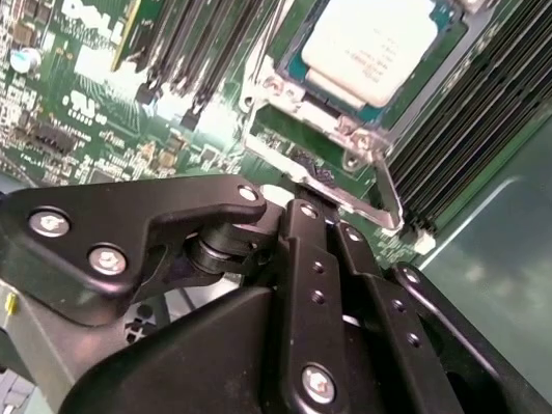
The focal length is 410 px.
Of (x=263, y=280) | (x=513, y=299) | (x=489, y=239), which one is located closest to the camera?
(x=263, y=280)

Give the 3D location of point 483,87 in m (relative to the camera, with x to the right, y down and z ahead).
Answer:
(0.089, -0.051, 0.178)

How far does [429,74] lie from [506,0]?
38 millimetres

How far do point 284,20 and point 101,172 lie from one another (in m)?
0.113

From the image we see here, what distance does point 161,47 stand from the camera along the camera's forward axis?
0.168 meters

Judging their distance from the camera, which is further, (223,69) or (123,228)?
(223,69)

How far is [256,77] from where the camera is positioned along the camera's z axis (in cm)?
17.6

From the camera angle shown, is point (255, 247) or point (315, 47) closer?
point (255, 247)

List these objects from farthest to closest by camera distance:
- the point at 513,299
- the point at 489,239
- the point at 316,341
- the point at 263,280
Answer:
the point at 489,239, the point at 513,299, the point at 263,280, the point at 316,341

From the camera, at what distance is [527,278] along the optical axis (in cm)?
16.0

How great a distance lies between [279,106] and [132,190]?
10.4 cm

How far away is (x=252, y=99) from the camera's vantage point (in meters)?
0.182

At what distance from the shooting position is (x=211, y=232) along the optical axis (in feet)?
0.345

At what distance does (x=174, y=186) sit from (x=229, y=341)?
0.142 feet

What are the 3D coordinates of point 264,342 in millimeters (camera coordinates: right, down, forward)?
(-2, 25, 75)

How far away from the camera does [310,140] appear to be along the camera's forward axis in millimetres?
193

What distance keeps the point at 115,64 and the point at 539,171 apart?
0.587 ft

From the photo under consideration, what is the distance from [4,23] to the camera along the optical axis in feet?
0.555

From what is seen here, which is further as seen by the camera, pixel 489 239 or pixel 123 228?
pixel 489 239

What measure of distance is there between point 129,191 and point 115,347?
0.114ft

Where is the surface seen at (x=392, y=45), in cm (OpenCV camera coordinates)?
(4.6, -6.4, 16.4)

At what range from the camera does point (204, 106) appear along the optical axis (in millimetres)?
183

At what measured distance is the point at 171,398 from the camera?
57 mm
